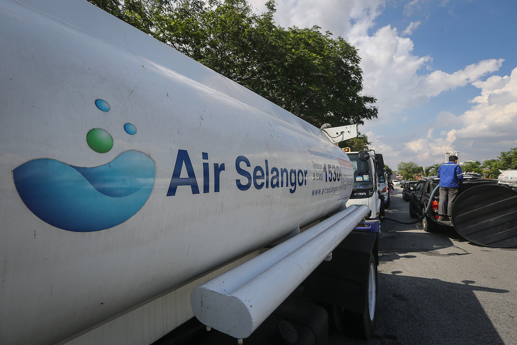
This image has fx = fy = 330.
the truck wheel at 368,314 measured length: 0.90 m
